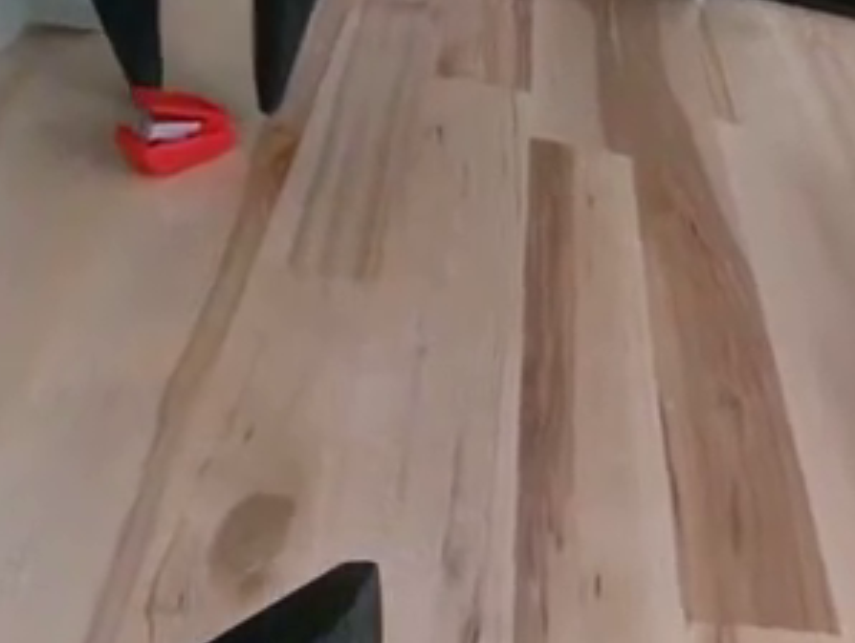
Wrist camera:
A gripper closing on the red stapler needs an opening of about 1.5in.
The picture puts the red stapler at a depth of 12.5in.
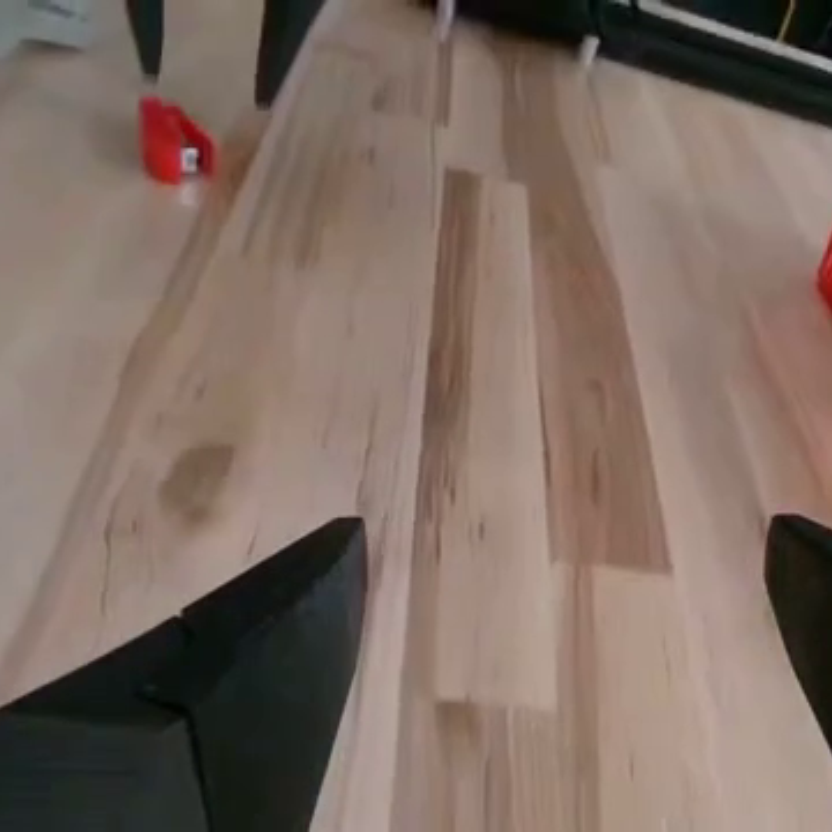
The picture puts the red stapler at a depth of 12.1in.
